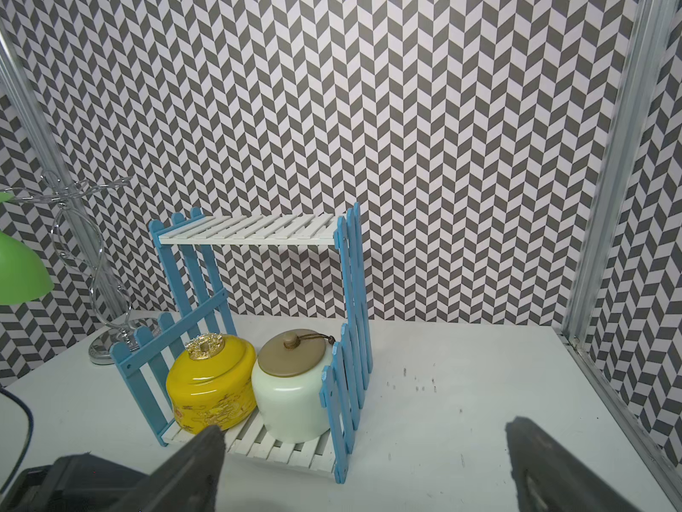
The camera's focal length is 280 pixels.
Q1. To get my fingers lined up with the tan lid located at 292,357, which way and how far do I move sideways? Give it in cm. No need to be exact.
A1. It's 8 cm left.

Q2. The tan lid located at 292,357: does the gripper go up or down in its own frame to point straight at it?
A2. The gripper should go down.

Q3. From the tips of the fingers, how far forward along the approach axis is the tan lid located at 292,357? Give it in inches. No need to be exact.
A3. I'd say 9 in.

